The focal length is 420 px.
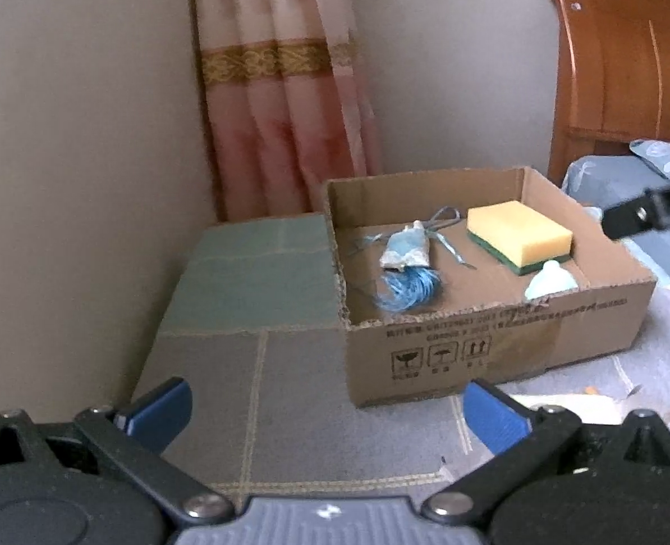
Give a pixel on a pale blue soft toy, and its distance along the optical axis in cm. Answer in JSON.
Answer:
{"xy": [547, 280], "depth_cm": 30.7}

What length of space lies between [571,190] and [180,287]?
41.84 inches

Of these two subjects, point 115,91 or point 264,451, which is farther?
point 115,91

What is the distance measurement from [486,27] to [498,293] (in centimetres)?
100.6

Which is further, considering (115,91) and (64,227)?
(115,91)

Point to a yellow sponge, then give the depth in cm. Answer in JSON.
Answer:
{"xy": [518, 230], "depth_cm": 38.1}

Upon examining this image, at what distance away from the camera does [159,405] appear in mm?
110

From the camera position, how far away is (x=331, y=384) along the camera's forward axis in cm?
31.0

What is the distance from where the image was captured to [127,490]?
5.9 centimetres

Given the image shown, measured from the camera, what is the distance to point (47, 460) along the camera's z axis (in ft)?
0.203

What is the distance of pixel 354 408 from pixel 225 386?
104 millimetres

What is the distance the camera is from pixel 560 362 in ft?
0.955

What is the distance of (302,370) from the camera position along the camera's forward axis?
32.3 cm

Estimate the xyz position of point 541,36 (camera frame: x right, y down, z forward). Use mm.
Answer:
(621, -712, 1000)

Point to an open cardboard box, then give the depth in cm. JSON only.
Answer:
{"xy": [500, 349], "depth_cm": 27.0}

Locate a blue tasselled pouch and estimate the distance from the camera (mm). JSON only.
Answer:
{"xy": [409, 259], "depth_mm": 385}

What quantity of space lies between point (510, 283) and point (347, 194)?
20.2 centimetres

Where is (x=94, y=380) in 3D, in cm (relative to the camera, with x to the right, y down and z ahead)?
(-18.6, 8.2, 27.6)

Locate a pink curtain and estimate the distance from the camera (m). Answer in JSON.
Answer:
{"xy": [275, 74], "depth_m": 0.677}

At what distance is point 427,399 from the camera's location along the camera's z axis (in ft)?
0.953

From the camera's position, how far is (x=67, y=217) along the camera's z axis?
26.8 centimetres

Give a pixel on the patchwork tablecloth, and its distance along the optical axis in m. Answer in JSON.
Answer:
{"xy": [243, 354], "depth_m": 0.342}
